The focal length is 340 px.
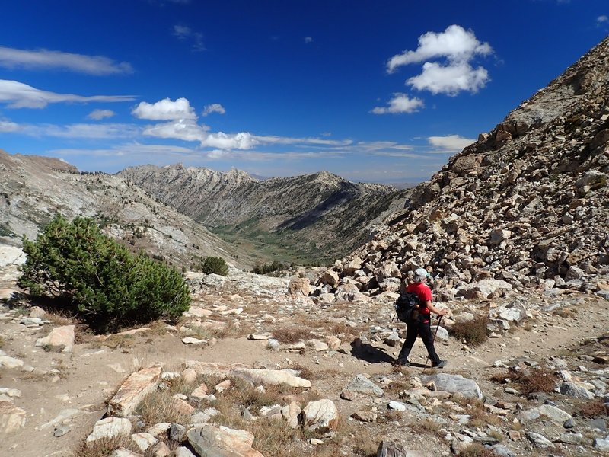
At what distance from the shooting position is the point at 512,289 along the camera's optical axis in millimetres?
14773

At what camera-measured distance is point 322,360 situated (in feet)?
32.6

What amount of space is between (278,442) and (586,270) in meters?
15.4

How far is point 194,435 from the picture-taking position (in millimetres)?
4836

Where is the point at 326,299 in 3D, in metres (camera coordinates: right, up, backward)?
(1.21, -3.84, -18.31)

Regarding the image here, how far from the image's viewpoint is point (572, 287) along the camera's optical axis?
13.9m

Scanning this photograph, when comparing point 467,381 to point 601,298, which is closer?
point 467,381

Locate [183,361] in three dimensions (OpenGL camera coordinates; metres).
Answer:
(-3.21, -3.51, -8.98)

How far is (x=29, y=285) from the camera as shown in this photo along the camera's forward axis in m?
11.3

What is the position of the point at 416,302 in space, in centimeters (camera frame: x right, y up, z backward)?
(310, -205, -938)

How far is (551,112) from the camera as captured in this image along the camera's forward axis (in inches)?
1105

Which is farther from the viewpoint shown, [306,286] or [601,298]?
[306,286]

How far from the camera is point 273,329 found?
1259cm

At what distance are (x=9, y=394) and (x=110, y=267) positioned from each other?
5348 millimetres

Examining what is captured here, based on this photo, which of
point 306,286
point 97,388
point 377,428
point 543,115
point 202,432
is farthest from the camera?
point 543,115

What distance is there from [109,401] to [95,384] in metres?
1.82

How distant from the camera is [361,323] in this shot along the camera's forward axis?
13.2m

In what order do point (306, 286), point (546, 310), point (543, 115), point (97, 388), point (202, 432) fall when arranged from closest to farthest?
point (202, 432)
point (97, 388)
point (546, 310)
point (306, 286)
point (543, 115)

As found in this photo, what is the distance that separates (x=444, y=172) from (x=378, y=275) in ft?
50.0

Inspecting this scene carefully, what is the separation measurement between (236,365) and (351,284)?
11969mm

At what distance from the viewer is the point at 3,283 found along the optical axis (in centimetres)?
1478

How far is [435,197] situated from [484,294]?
1398cm
